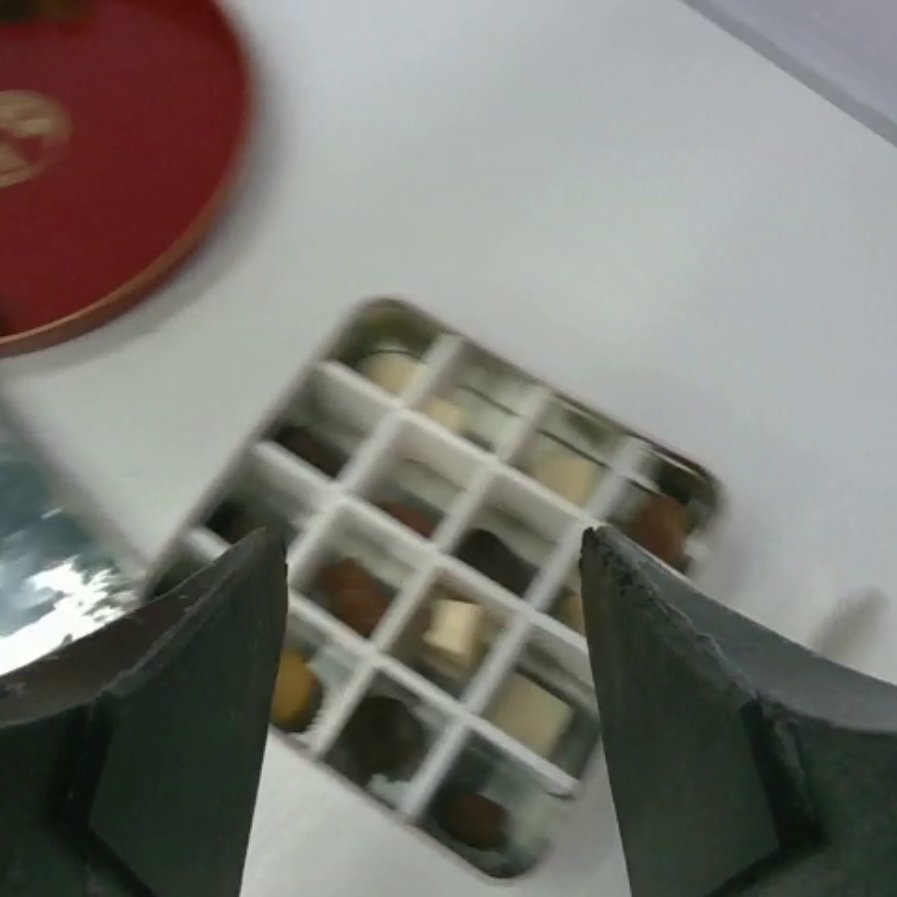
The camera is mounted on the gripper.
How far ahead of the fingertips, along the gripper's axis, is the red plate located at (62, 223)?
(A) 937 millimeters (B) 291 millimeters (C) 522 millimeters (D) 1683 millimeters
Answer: B
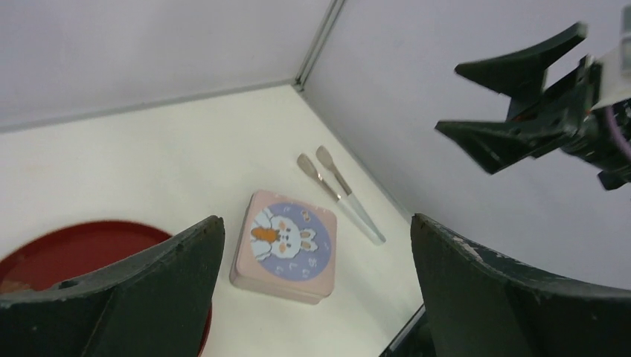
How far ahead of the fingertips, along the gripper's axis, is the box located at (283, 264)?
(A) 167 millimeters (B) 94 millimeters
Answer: A
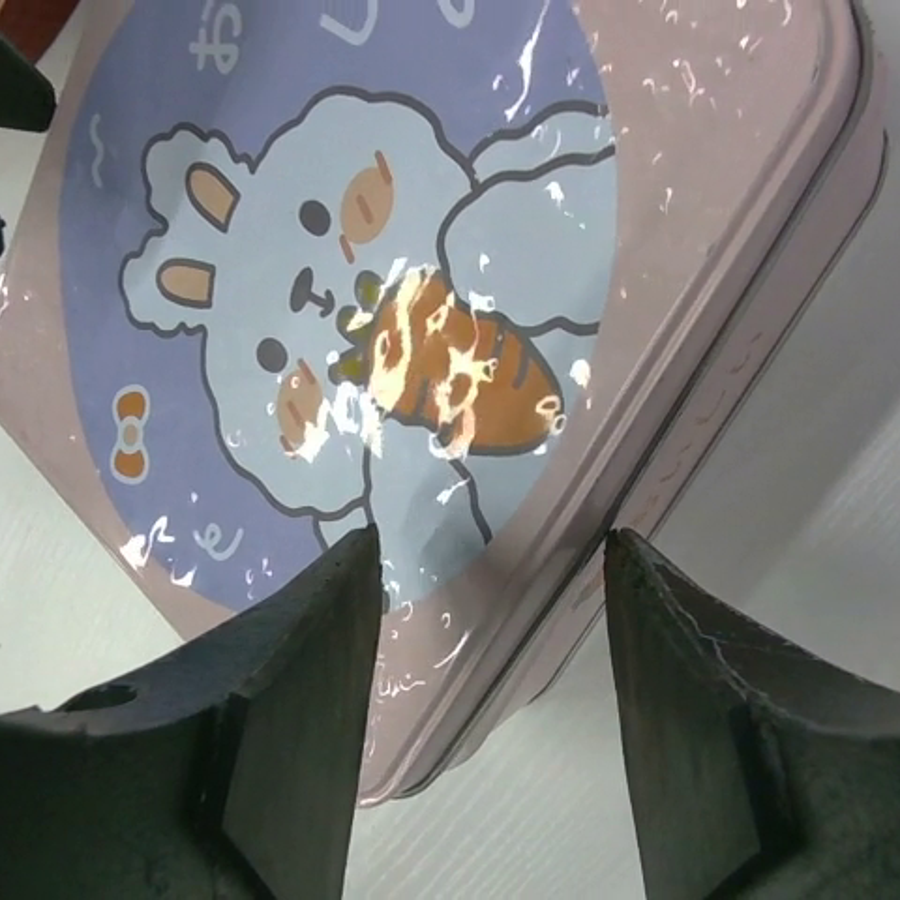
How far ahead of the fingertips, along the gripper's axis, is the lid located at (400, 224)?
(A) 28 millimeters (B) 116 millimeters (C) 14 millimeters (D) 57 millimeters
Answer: D
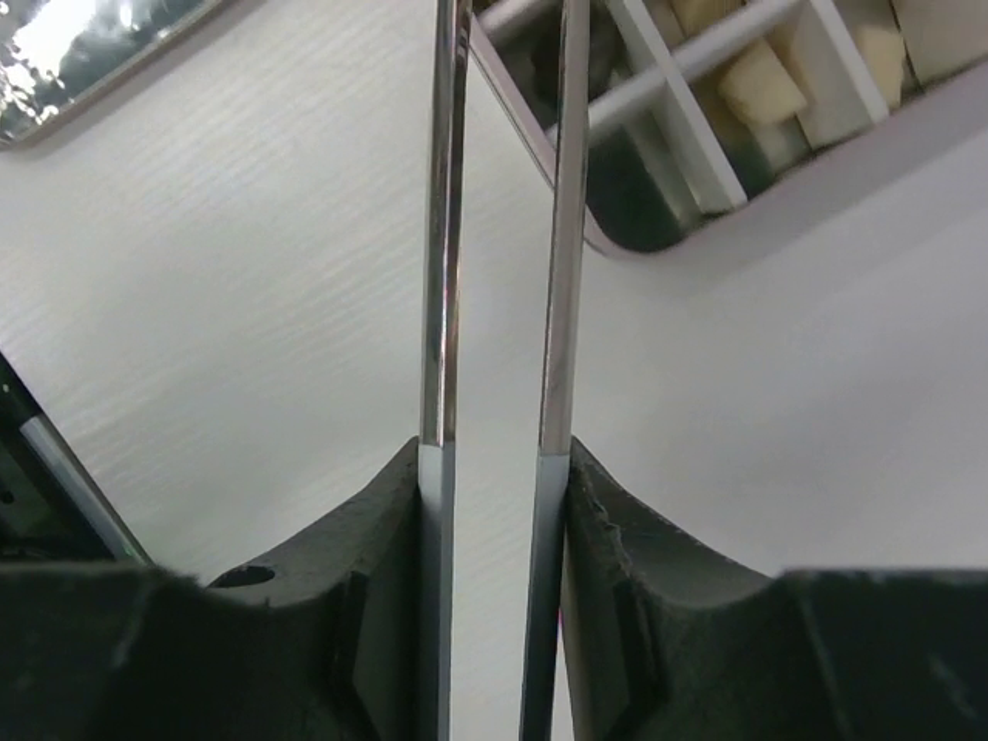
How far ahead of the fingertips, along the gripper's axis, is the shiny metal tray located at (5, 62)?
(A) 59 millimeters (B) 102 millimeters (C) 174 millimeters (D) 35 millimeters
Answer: C
